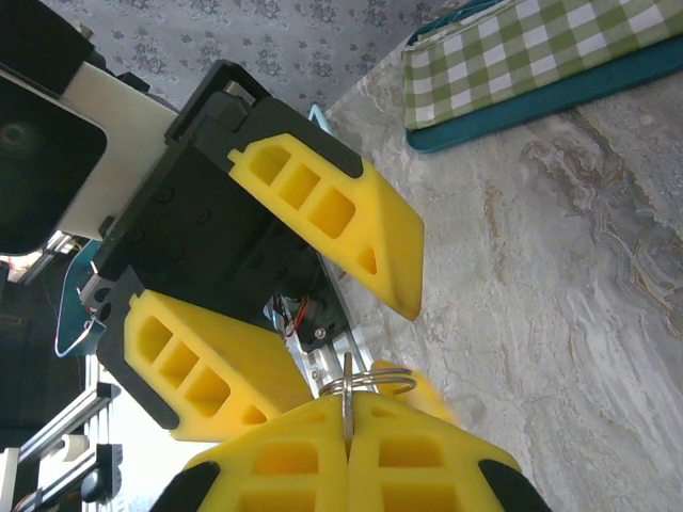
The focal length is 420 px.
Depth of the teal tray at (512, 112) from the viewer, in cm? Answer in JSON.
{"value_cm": 47.3}

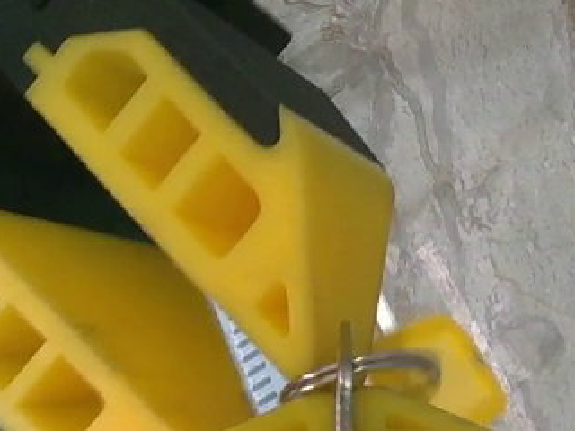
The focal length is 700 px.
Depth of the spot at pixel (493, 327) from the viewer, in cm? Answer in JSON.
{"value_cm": 40.4}

